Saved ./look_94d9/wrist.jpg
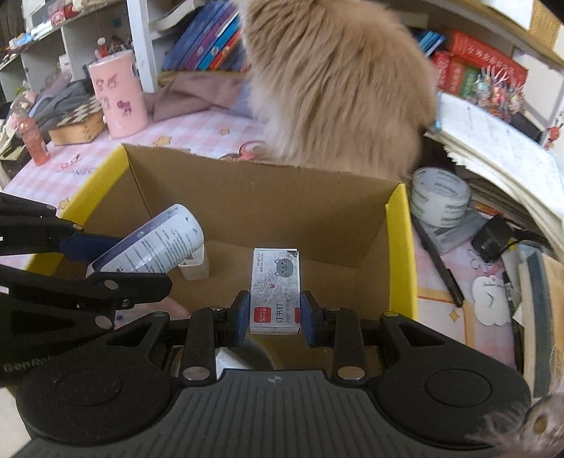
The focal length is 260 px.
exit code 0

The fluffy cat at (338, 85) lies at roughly 25 cm from the camera.
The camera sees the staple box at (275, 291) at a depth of 15 cm.
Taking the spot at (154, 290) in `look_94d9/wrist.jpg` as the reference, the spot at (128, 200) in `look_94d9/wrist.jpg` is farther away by 9 cm.
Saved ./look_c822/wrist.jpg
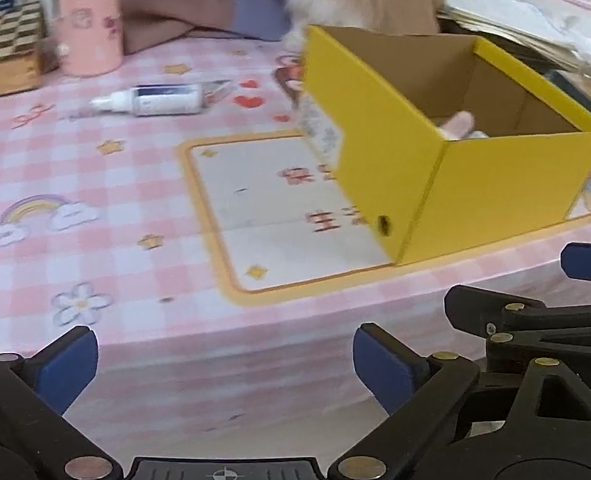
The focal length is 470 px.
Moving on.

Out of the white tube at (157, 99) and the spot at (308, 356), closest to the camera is the spot at (308, 356).
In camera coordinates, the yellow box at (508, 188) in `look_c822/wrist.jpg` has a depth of 36 cm.
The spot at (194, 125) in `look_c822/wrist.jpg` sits 48 cm from the camera.
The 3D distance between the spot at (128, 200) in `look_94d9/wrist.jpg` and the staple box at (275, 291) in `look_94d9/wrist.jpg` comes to 17 cm.
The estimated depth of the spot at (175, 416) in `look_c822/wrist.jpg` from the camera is 36 cm.
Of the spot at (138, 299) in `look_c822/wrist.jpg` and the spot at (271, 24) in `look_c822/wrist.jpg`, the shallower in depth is the spot at (138, 299) in `look_c822/wrist.jpg`.
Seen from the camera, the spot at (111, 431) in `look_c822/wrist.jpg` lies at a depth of 36 cm.
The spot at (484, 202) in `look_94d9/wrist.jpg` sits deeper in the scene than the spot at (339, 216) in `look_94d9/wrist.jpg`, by 9 cm.
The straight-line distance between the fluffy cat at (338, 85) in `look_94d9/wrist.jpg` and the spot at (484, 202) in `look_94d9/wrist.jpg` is 28 cm.
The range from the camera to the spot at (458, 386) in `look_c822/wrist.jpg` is 9 cm.
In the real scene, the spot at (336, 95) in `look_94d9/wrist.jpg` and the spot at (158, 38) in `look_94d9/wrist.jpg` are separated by 53 cm, point to point.
